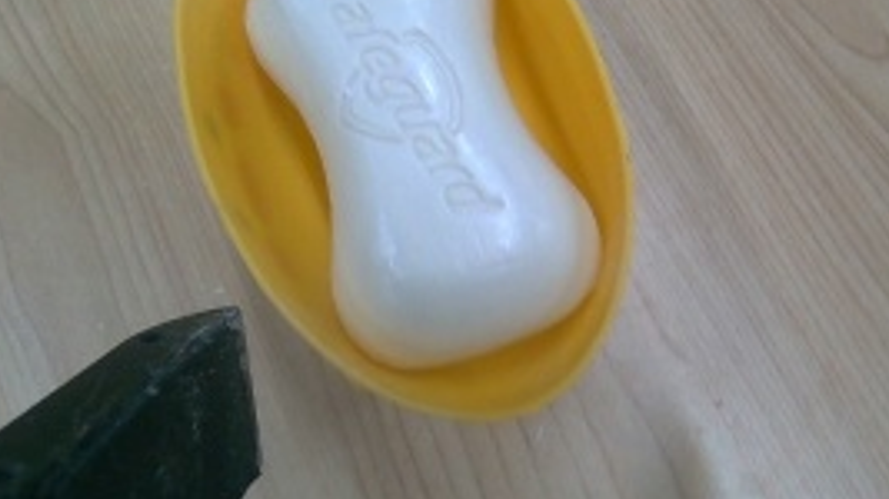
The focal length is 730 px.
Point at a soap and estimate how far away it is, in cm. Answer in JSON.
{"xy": [421, 144], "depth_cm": 13.0}
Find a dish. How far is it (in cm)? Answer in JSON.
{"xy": [224, 174], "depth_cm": 13.2}
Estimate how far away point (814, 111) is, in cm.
19.7
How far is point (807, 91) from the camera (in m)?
0.20
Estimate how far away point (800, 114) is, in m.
0.20
